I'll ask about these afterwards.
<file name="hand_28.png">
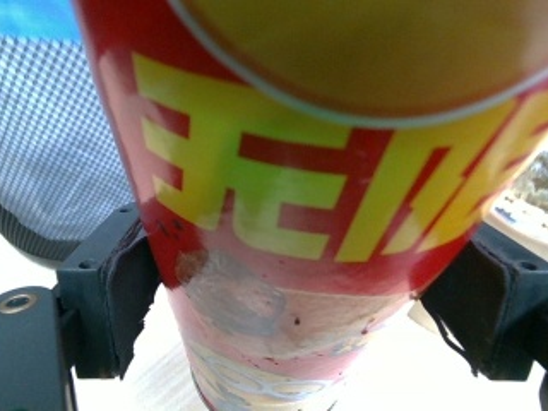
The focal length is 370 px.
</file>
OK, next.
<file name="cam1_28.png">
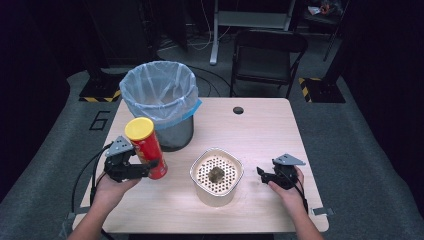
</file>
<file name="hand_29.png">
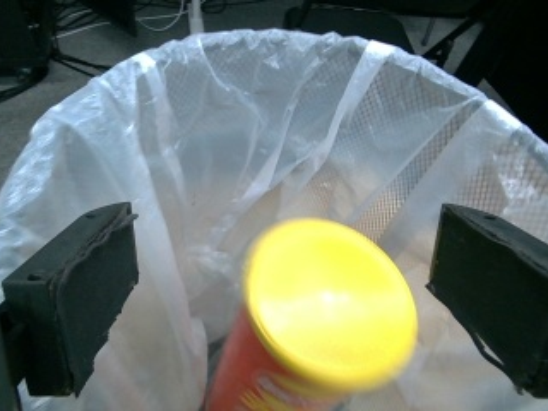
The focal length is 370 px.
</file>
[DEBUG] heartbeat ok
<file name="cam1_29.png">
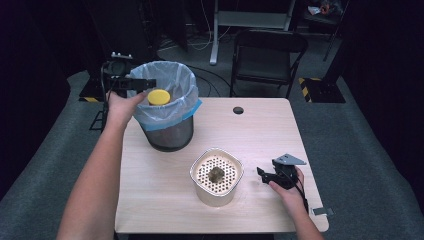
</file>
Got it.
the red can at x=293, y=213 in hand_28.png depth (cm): 4.8
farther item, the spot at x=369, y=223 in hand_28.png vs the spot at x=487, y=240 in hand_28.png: spot at x=487, y=240 in hand_28.png
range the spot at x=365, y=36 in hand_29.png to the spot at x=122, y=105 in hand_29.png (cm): 109.6
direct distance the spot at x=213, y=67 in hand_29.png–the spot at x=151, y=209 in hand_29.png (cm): 8.5
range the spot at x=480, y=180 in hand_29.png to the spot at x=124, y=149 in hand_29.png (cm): 18.3
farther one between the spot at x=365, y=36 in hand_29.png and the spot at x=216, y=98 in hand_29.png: spot at x=365, y=36 in hand_29.png
